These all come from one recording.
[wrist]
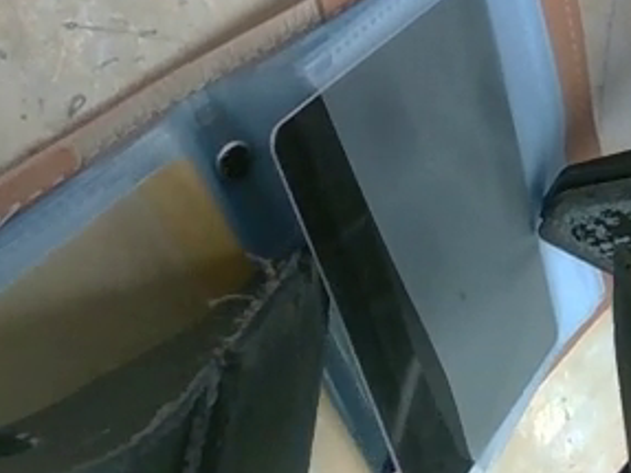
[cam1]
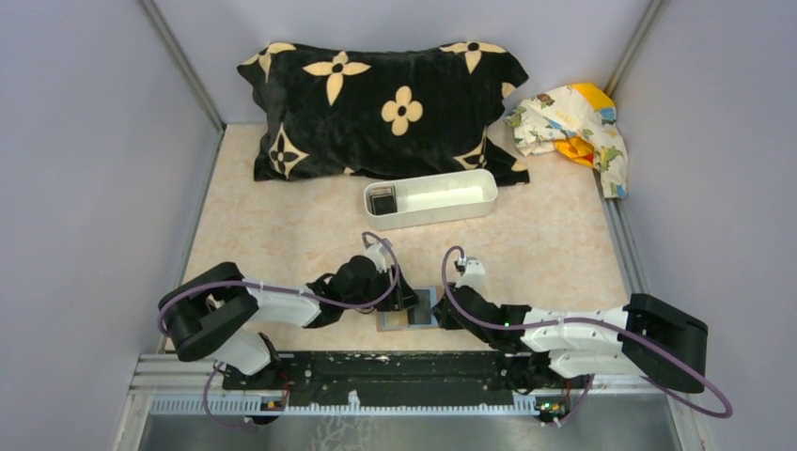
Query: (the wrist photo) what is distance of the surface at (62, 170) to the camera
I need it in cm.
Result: 13.4 cm.
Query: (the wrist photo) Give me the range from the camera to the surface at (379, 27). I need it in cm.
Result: 15.2 cm.
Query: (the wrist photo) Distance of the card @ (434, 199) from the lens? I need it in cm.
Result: 16.6 cm.
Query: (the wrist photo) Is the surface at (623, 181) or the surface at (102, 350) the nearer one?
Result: The surface at (102, 350).
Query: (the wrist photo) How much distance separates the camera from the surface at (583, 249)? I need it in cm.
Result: 18.4 cm.
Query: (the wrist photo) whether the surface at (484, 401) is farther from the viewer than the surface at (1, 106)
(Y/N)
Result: Y.
